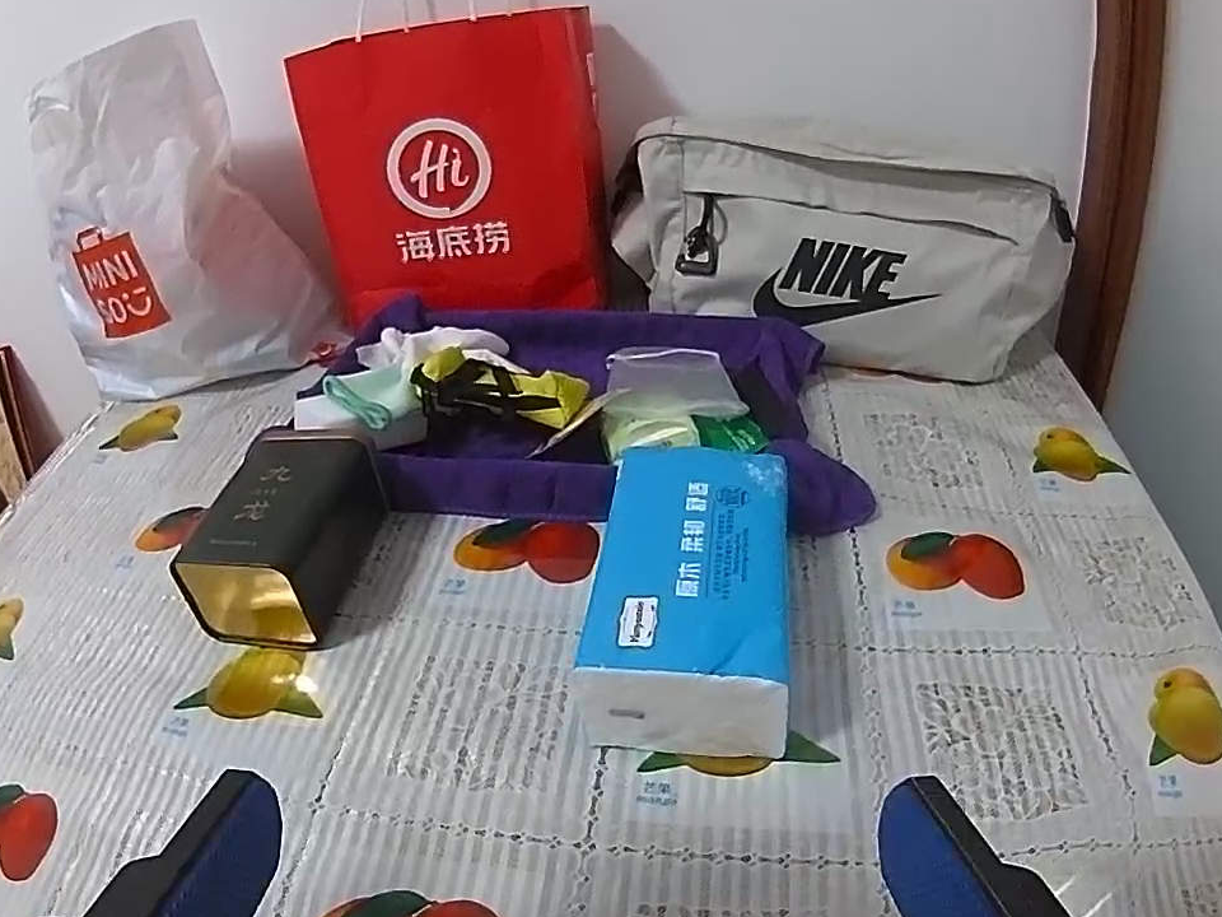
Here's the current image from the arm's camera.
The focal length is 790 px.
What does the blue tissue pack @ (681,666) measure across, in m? 0.085 m.
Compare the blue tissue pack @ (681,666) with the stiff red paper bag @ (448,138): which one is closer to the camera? The blue tissue pack.
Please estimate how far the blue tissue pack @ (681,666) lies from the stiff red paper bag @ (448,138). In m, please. 0.464 m.
